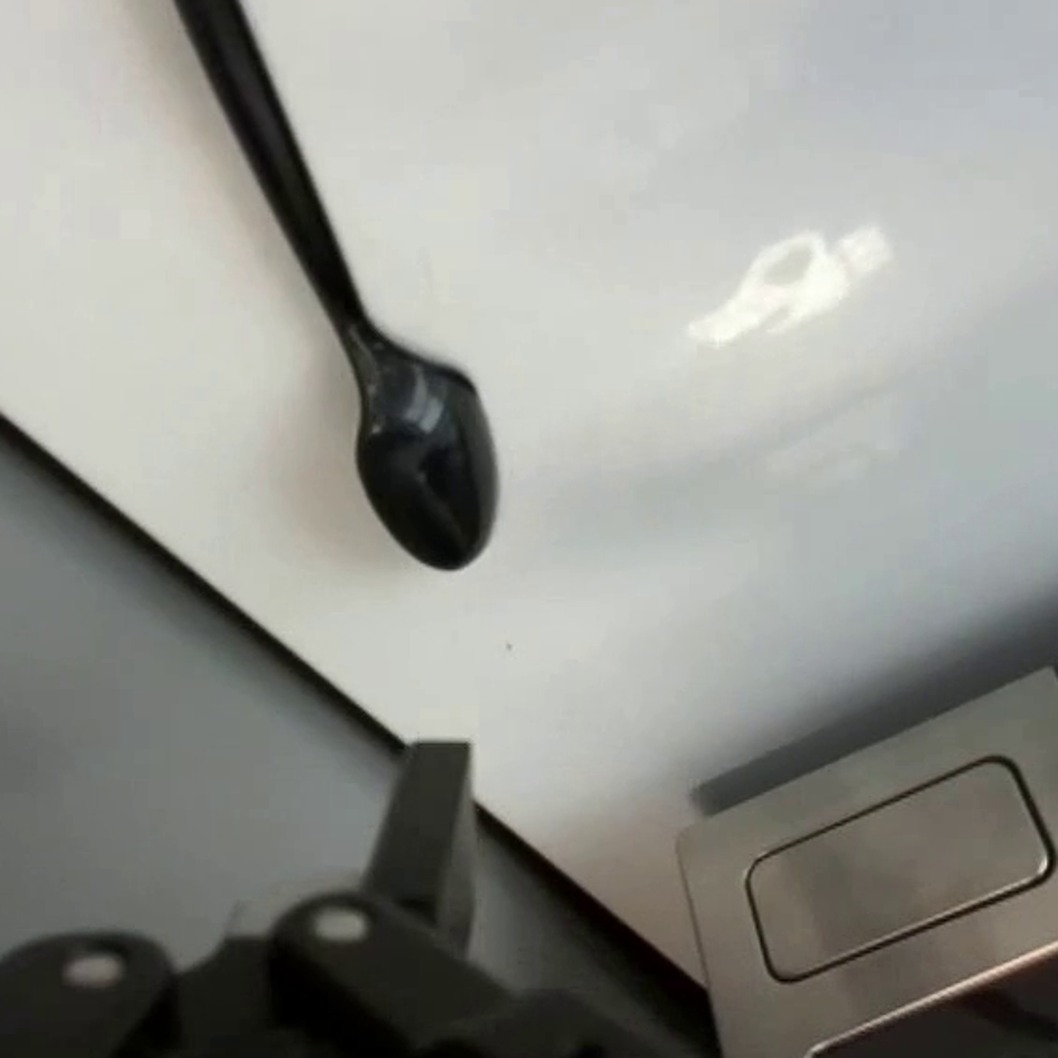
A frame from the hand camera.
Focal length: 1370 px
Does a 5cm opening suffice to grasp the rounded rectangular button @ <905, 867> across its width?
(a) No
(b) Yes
(b) Yes
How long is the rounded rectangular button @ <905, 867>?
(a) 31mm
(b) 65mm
(b) 65mm
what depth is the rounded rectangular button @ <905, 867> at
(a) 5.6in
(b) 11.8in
(b) 11.8in
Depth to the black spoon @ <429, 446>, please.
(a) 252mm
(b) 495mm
(a) 252mm
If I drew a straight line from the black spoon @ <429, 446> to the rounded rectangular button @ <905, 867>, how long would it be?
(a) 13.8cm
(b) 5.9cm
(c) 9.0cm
(a) 13.8cm
